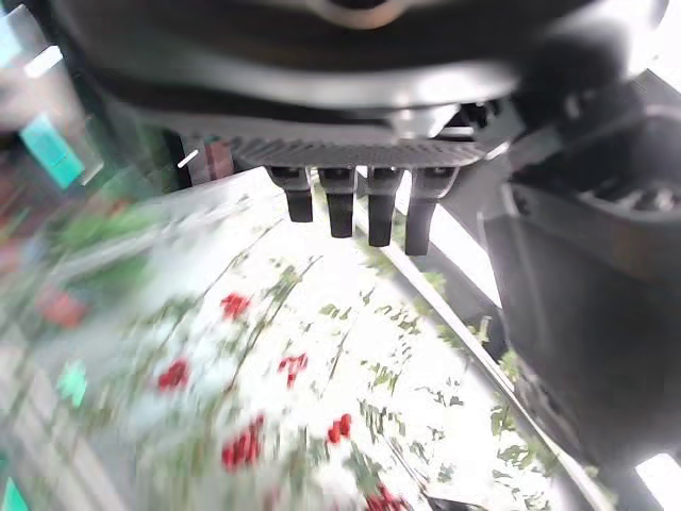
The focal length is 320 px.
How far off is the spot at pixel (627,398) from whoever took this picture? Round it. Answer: It's about 9cm away.
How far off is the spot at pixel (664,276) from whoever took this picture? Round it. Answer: It's about 7cm away.
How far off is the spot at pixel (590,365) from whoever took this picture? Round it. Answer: It's about 10cm away.
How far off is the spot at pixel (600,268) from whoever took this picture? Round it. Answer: It's about 7cm away.
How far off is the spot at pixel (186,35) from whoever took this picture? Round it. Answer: It's about 4cm away.
